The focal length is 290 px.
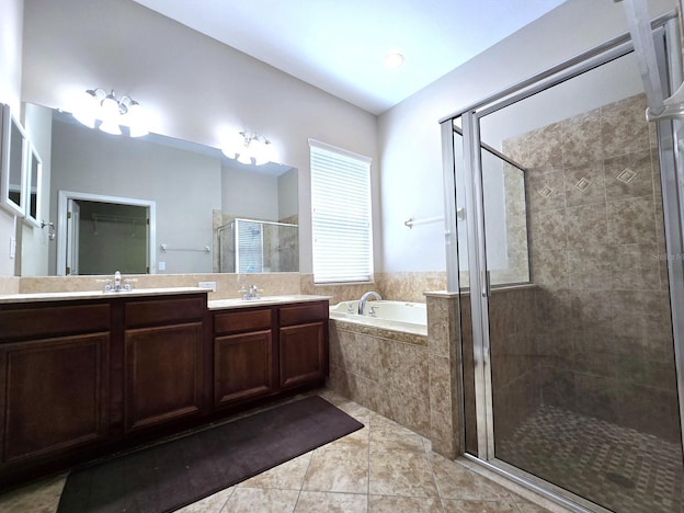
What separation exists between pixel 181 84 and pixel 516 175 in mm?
2639

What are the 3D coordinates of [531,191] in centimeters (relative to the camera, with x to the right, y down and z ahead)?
(116, -40, 179)

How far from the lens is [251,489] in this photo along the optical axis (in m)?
1.34

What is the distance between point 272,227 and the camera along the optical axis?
9.38ft

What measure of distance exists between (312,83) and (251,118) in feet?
2.88

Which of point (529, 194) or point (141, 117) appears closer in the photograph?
point (529, 194)

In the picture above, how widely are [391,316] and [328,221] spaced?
4.13 ft

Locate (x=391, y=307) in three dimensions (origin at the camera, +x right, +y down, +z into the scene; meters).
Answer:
(0.55, 0.56, 3.24)

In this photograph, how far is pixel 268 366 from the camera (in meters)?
2.13

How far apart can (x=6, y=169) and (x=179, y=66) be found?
153 centimetres

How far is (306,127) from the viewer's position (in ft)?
10.3

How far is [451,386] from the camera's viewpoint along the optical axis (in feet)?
5.05

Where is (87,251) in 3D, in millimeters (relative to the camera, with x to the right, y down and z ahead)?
(-1700, -32, 1965)

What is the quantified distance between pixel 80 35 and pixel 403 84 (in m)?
2.75

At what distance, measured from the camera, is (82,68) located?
202cm

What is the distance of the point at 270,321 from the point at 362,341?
0.70m

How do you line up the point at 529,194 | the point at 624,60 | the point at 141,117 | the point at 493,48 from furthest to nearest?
the point at 493,48, the point at 141,117, the point at 529,194, the point at 624,60

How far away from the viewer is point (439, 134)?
3070 millimetres

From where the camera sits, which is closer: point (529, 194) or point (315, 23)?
point (529, 194)

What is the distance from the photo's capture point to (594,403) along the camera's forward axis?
1509 millimetres

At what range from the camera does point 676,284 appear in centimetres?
100

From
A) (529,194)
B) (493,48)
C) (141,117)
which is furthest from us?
(493,48)
